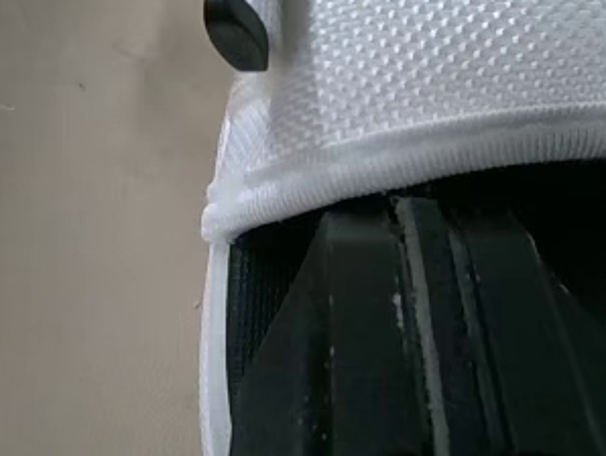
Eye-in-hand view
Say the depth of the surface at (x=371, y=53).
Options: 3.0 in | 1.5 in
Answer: 3.0 in
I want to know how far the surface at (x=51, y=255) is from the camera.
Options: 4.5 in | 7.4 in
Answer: 4.5 in
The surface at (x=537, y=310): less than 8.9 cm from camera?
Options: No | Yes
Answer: Yes
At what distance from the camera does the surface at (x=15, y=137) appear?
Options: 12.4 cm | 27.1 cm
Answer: 12.4 cm
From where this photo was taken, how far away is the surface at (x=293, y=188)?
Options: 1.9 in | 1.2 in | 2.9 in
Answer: 2.9 in
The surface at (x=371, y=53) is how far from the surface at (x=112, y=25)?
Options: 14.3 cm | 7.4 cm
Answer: 7.4 cm
